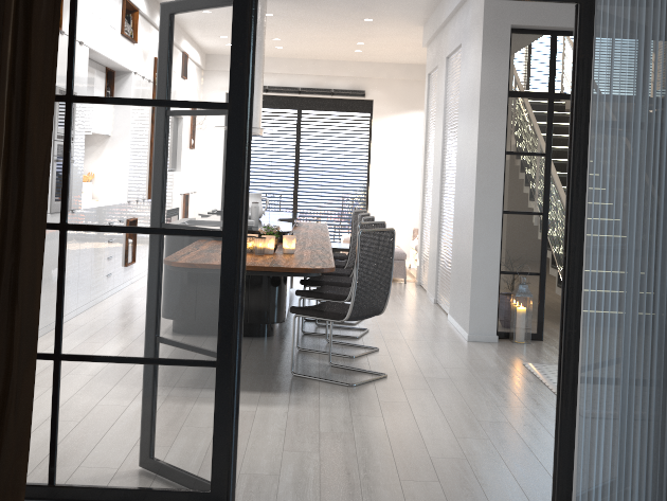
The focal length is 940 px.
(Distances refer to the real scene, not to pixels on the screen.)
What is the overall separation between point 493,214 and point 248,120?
15.0ft

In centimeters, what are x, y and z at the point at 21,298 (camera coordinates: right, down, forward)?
(-111, 17, 337)

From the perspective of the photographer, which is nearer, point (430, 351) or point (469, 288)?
point (430, 351)

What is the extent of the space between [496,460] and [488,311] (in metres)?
3.43

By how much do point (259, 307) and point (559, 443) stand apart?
4.03m

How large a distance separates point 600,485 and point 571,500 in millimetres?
305

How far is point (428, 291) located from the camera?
36.0ft

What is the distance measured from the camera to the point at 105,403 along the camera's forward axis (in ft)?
12.5

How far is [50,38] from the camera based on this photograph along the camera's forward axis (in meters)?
3.35

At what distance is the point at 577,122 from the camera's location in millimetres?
3753

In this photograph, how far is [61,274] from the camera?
12.4 feet

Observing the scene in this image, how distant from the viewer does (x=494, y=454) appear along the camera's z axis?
15.7ft

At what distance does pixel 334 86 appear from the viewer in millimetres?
16141

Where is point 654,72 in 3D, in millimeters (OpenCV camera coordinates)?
(1205, -666, 3482)

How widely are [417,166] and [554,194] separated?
6537 mm

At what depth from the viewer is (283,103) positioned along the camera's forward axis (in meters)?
16.3

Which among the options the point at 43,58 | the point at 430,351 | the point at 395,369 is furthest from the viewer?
the point at 430,351

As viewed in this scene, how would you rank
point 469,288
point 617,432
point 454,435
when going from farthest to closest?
point 469,288, point 454,435, point 617,432

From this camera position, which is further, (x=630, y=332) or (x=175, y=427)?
(x=175, y=427)

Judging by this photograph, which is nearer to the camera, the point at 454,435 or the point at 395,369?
the point at 454,435

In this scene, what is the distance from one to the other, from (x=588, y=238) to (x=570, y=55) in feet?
16.2

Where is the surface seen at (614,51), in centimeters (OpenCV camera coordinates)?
(106, -75, 350)

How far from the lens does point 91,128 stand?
3736mm
